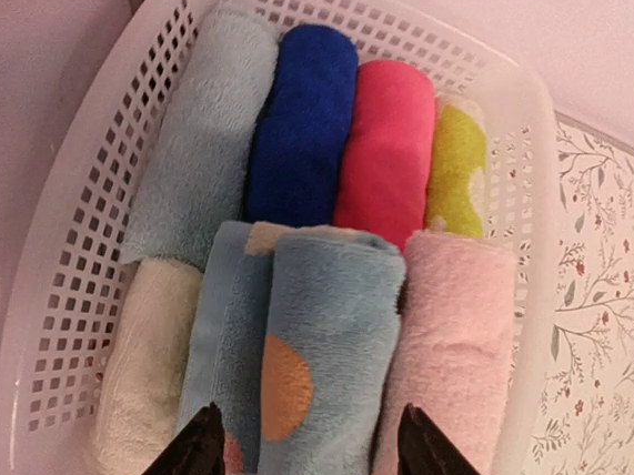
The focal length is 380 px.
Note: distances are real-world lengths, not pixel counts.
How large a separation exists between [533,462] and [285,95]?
38.5cm

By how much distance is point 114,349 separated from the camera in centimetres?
17.8

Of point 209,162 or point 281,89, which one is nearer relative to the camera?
point 209,162

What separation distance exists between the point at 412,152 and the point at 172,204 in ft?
0.458

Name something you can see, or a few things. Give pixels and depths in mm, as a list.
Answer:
- white basket (80, 250): 156 mm
- spotted blue towel (319, 361): 137 mm
- pale pink towel (452, 339): 149 mm

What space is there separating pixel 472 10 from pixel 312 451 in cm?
33.3

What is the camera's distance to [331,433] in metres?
0.133

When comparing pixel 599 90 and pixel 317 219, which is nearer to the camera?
pixel 317 219

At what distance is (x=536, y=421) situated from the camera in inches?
11.44

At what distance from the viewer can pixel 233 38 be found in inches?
7.77

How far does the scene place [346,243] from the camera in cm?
14.4

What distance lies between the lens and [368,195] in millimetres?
209

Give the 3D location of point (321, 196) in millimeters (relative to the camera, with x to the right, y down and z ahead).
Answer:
(2, -22, 204)

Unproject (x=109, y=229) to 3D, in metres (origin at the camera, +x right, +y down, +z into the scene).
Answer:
(-0.111, -0.004, 0.182)

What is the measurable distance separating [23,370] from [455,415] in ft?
0.609

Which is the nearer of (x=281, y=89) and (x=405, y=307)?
(x=405, y=307)

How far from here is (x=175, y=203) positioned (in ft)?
0.611

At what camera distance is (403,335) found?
0.155 meters
